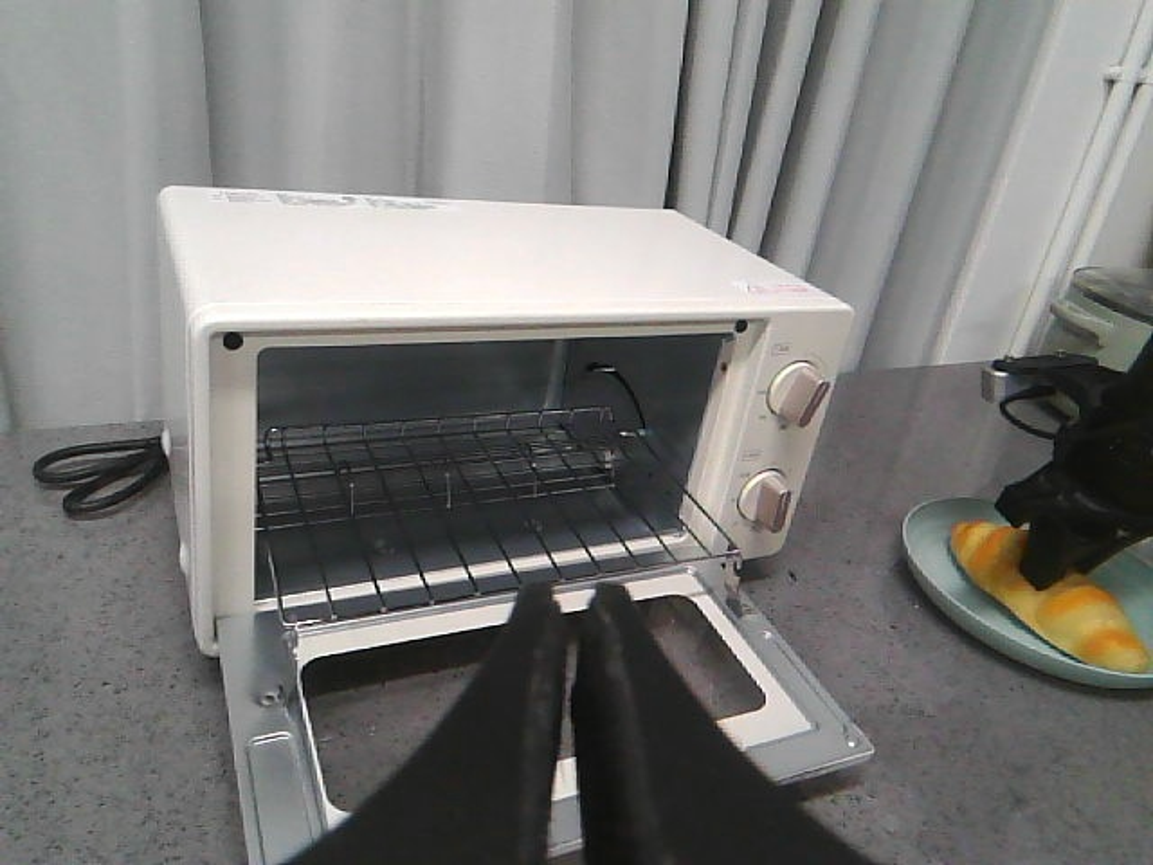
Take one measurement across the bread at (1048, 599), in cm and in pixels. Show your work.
True size ≈ 4.4 cm
Endpoints: (1029, 626), (1070, 571)
Size in the image = sqrt((1070 - 1029)^2 + (626 - 571)^2) = 69 px
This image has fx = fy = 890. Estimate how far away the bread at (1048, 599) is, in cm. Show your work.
Depth = focal length * true size / size in the image = 890 * 4.4 / 69 = 56.8 cm
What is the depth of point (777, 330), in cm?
48.3
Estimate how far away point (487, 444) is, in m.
0.64
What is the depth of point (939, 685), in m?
0.54
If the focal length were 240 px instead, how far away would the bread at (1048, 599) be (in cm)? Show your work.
Depth = focal length * true size / size in the image = 240 * 4.4 / 69 = 15.3 cm
